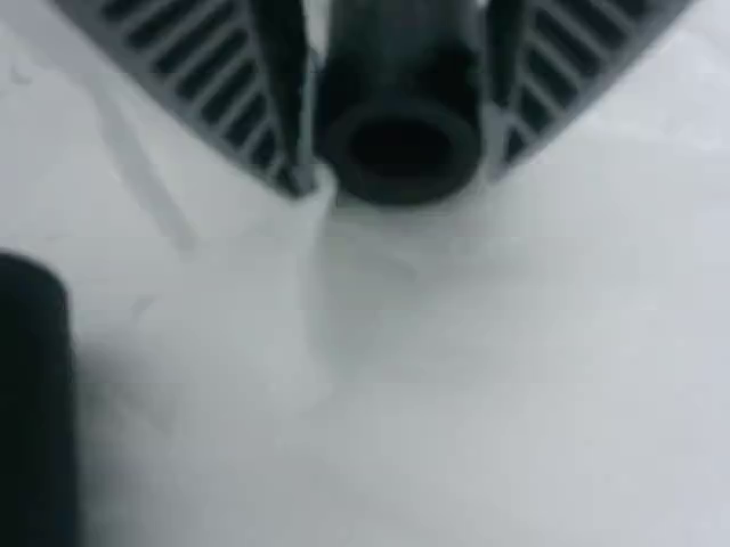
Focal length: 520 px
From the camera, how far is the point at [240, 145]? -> Roughly 8.0 cm.
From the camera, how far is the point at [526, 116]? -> Roughly 7.8 cm.
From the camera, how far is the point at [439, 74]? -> Roughly 8.4 cm.
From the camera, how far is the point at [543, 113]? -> Roughly 7.6 cm.
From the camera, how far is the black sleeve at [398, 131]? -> Roughly 9.7 cm.
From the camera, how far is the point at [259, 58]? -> Roughly 7.1 cm.
